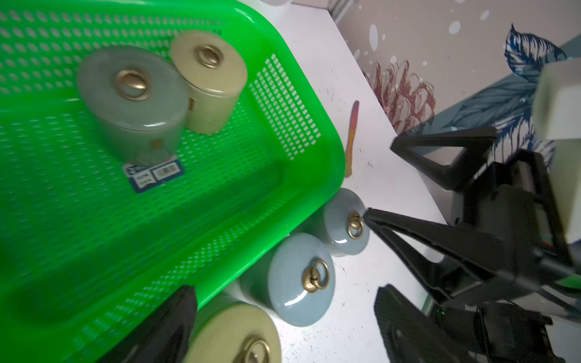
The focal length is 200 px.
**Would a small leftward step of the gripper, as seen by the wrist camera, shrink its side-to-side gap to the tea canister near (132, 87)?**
Yes.

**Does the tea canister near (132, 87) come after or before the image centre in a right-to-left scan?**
After.

